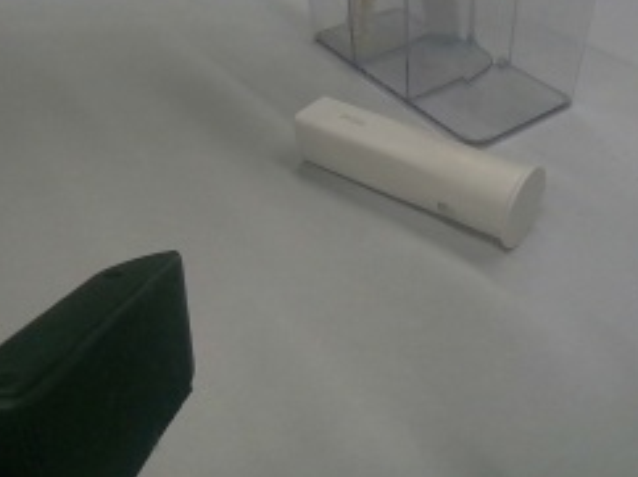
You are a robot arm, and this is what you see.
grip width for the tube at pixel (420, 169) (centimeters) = 2
